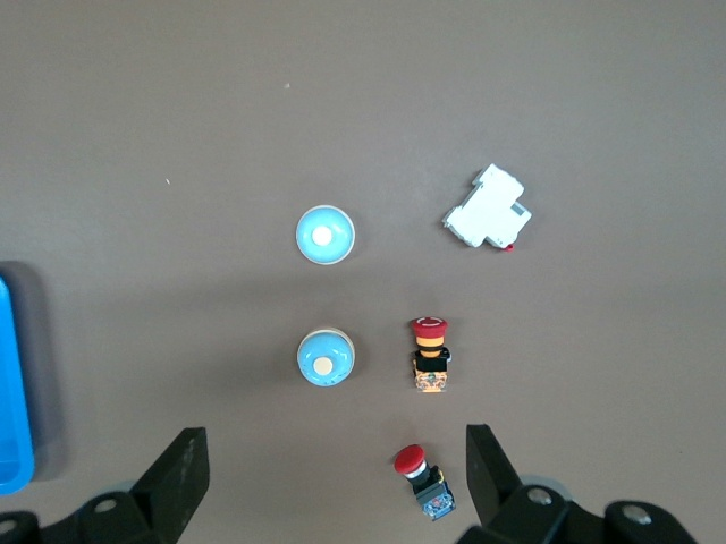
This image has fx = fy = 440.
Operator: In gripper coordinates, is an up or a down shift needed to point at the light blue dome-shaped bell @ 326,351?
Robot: Down.
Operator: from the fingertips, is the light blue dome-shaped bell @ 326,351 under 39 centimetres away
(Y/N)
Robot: Y.
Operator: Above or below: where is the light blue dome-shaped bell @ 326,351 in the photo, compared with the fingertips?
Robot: Above.
